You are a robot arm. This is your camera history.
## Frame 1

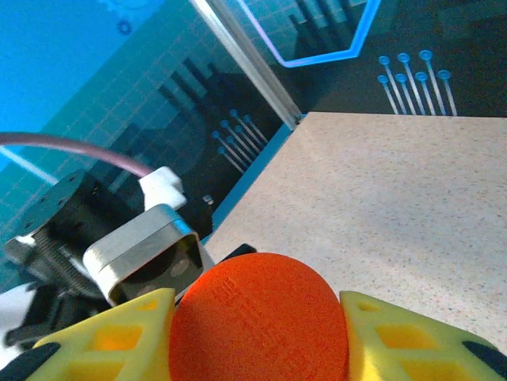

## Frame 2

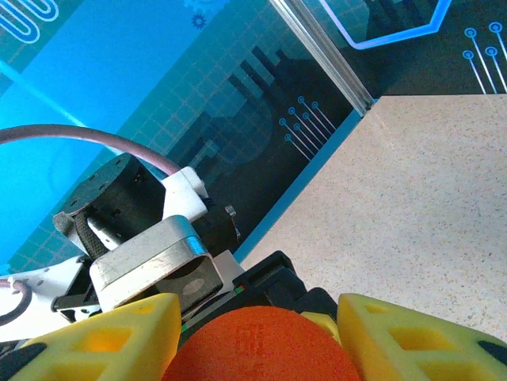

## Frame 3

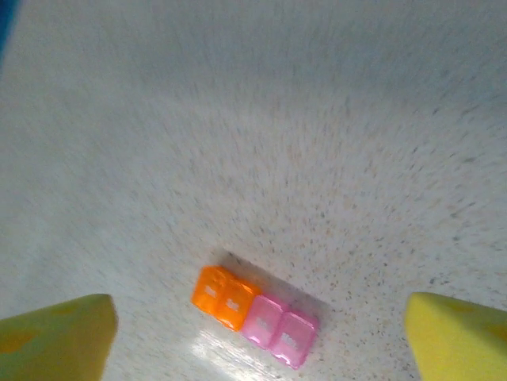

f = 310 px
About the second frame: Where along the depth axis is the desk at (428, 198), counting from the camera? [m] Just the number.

0.495

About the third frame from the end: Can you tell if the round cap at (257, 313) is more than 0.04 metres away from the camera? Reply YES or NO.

YES

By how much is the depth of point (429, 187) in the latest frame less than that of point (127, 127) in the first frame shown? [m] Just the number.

0.421

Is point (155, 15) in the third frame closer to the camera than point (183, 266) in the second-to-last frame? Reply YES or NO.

NO

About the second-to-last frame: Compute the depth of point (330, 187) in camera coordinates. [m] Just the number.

0.699

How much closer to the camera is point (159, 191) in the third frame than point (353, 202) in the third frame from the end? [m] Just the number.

0.195

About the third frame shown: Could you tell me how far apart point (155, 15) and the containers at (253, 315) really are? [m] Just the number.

0.379

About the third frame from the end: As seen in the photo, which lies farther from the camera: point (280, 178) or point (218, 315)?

point (280, 178)

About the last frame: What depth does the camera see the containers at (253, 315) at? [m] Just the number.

0.265

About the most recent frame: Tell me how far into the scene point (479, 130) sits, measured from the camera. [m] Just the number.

0.236

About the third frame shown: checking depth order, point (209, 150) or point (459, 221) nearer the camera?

point (459, 221)

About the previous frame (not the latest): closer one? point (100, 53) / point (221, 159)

point (100, 53)

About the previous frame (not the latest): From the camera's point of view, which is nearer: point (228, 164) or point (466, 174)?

point (466, 174)

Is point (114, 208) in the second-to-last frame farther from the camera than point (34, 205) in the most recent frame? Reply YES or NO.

NO

